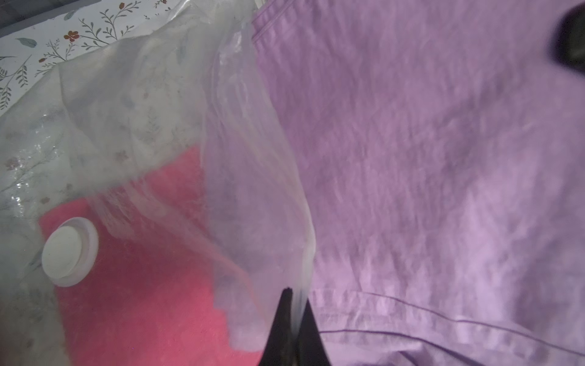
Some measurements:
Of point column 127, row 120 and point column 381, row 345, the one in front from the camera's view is point column 381, row 345.
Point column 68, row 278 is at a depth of 19.8 centimetres.
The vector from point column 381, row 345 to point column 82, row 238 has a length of 28.6 centimetres.
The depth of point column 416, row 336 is 12.5 centimetres.
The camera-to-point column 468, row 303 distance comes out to 11.5 centimetres.
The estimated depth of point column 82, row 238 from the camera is 20.9 centimetres.
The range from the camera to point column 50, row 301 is 21.7 centimetres.
